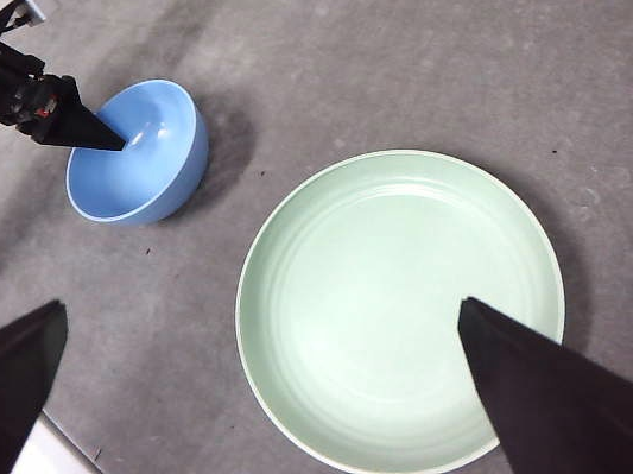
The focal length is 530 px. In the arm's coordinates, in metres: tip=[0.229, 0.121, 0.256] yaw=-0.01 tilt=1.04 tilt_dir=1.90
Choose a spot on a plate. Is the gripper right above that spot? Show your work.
Plate: pixel (396, 302)
Going straight down, the gripper lands at: (460, 443)
Gap right in the image ≈ -0.026 m
Gap up in the image ≈ 0.084 m
Image right, in the arm's axes = (cos(yaw), sin(yaw)) = (cos(-0.01), sin(-0.01)) = (1.000, -0.010)
Image up, in the arm's axes = (-sin(yaw), cos(yaw)) = (0.010, 1.000)
Move = gap right × image right + gap up × image up = -0.026 × (1.000, -0.010) + 0.084 × (0.010, 1.000) = (-0.025, 0.084) m
Target = tip + move = (0.229, 0.121) + (-0.025, 0.084) = (0.204, 0.205) m
Distance to move = √((-0.025)² + 0.084²) = 0.088 m
Lined up (within 0.02 m)? 0.088 ≥ 0.02, so no
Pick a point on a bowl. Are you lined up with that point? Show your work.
Bowl: pixel (140, 153)
Going straight down, the gripper lands at: (460, 443)
Gap right in the image ≈ -0.239 m
Gap up in the image ≈ 0.258 m
Image right, in the arm's axes = (cos(yaw), sin(yaw)) = (cos(-0.01), sin(-0.01)) = (1.000, -0.010)
Image up, in the arm's axes = (-sin(yaw), cos(yaw)) = (0.010, 1.000)
Move = gap right × image right + gap up × image up = -0.239 × (1.000, -0.010) + 0.258 × (0.010, 1.000) = (-0.236, 0.260) m
Target = tip + move = (0.229, 0.121) + (-0.236, 0.260) = (-0.007, 0.381) m
Distance to move = √((-0.236)² + 0.260²) = 0.351 m
Lined up (within 0.02 m)? 0.351 ≥ 0.02, so no
